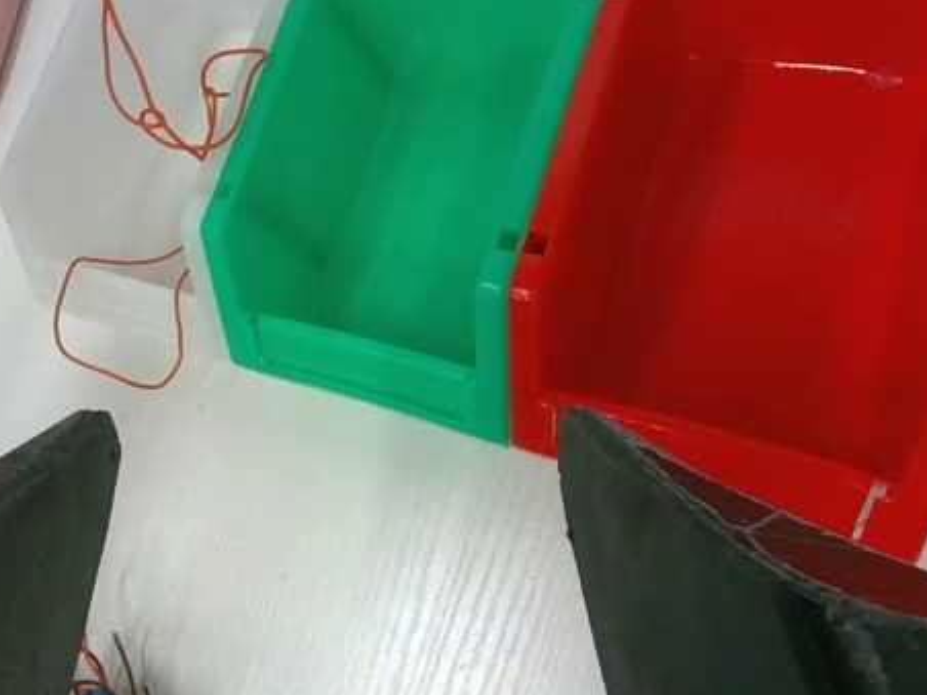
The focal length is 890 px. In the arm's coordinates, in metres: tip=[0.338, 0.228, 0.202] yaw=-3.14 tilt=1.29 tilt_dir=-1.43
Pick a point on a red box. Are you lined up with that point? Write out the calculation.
Red box: at (763, 310)
Where the gripper would land if lowered vertically: (576, 547)
Gap right in the picture ≈ 0.072 m
Gap up in the picture ≈ 0.076 m
Picture right, in the arm's axes = (cos(yaw), sin(yaw)) = (cos(-3.14), sin(-3.14)) = (-1.000, -0.002)
Picture up, in the arm's axes = (-sin(yaw), cos(yaw)) = (0.002, -1.000)
Move = gap right * picture right + gap up * picture up = 0.072 * (-1.000, -0.002) + 0.076 * (0.002, -1.000) = (-0.072, -0.076) m
New position = tip + move = (0.338, 0.228) + (-0.072, -0.076) = (0.266, 0.152) m
Distance to move = sqrt((-0.072)^2 + (-0.076)^2) = 0.105 m
Lined up (within 0.02 m)? 0.105 >= 0.02, so no
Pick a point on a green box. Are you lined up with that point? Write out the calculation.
Green box: at (390, 156)
Where the gripper would land if lowered vertically: (576, 547)
Gap right in the picture ≈ -0.063 m
Gap up in the picture ≈ 0.171 m
Picture right, in the arm's axes = (cos(yaw), sin(yaw)) = (cos(-3.14), sin(-3.14)) = (-1.000, -0.002)
Picture up, in the arm's axes = (-sin(yaw), cos(yaw)) = (0.002, -1.000)
Move = gap right * picture right + gap up * picture up = -0.063 * (-1.000, -0.002) + 0.171 * (0.002, -1.000) = (0.063, -0.171) m
New position = tip + move = (0.338, 0.228) + (0.063, -0.171) = (0.401, 0.057) m
Distance to move = sqrt(0.063^2 + (-0.171)^2) = 0.182 m
Lined up (within 0.02 m)? 0.182 >= 0.02, so no
